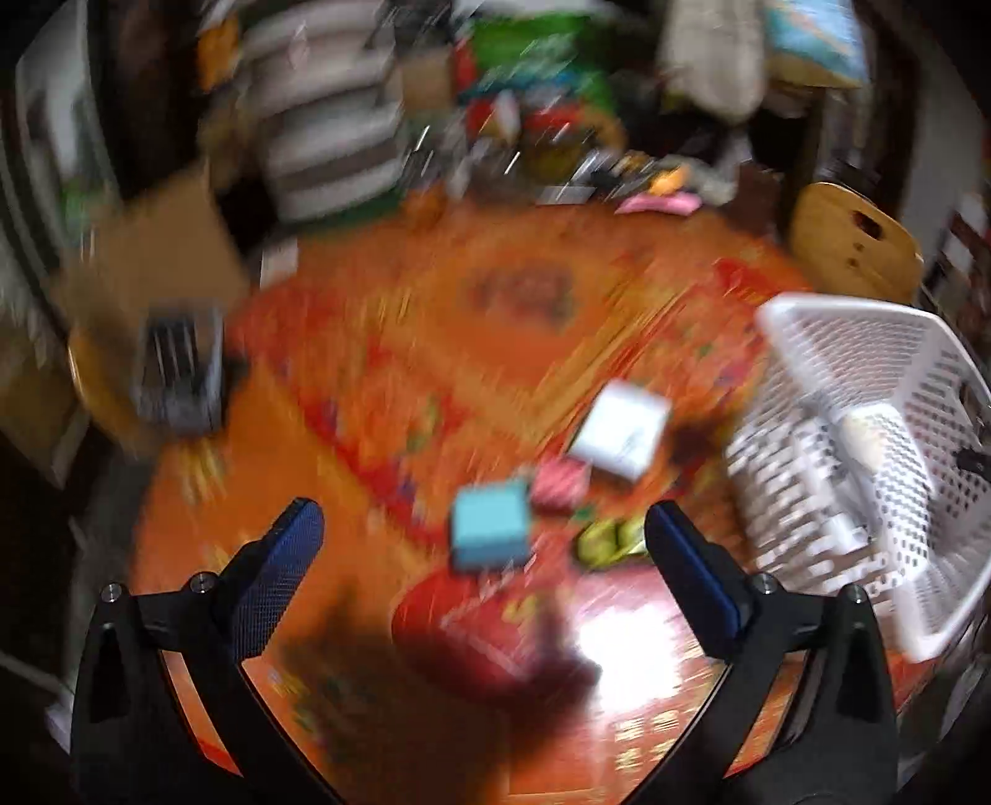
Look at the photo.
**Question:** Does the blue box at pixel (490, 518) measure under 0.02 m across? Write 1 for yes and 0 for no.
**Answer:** 0

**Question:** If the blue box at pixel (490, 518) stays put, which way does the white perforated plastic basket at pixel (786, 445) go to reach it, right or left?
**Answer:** left

